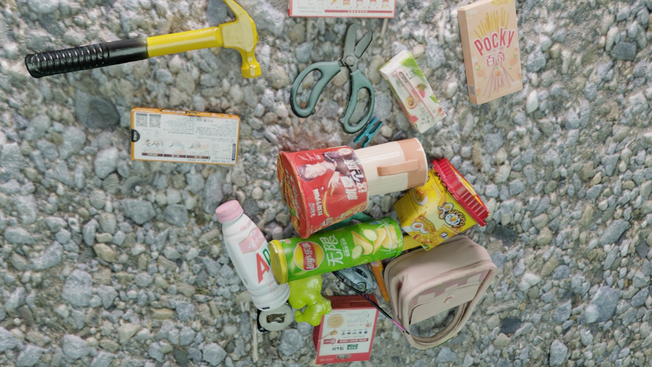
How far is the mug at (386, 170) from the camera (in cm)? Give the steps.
Edge pixels: (364, 173), (426, 160)
Real size parallel to the image plane: about 10.2 cm
Size in pixels = sqrt((426 - 364)^2 + (173 - 160)^2) = 63 px
Focal length: about 470 px
Depth = focal length * real size / size in pixels = 470 * 10.2 / 63 = 76.1 cm
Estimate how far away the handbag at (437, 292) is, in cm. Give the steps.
Edge pixels: (393, 316), (492, 261)
Real size parallel to the image plane: about 21.7 cm
Size in pixels = sqrt((492 - 393)^2 + (316 - 261)^2) = 113 px
Depth = focal length * real size / size in pixels = 470 * 21.7 / 113 = 90.3 cm
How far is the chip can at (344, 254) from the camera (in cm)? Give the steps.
Edge pixels: (270, 263), (403, 236)
Real size parallel to the image plane: about 22.2 cm
Size in pixels = sqrt((403 - 270)^2 + (263 - 236)^2) = 136 px
Depth = focal length * real size / size in pixels = 470 * 22.2 / 136 = 76.7 cm
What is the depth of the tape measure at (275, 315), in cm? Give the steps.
Edge pixels: (256, 323), (294, 313)
Real size parallel to the image plane: about 7.1 cm
Size in pixels = sqrt((294 - 256)^2 + (323 - 313)^2) = 39 px
Depth = focal length * real size / size in pixels = 470 * 7.1 / 39 = 85.6 cm
